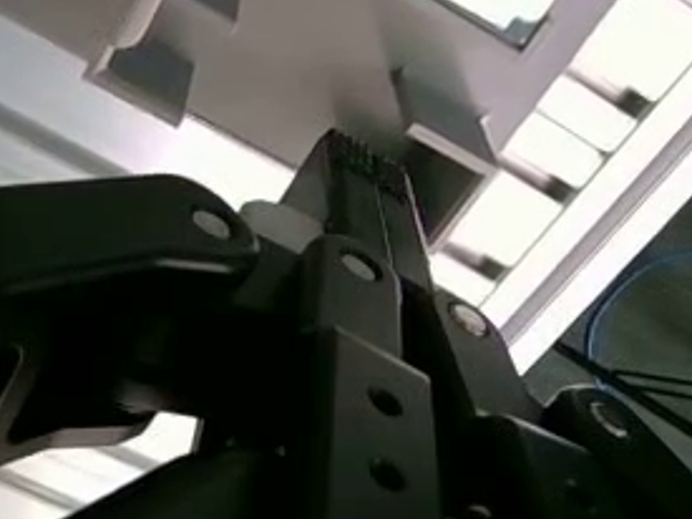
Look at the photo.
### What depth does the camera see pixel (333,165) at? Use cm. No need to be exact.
~16 cm

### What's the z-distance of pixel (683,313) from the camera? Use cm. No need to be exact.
~148 cm

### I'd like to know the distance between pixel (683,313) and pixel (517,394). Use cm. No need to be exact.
~143 cm

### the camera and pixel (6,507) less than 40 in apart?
yes

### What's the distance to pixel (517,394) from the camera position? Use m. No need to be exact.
~0.12 m

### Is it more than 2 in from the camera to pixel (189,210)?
yes

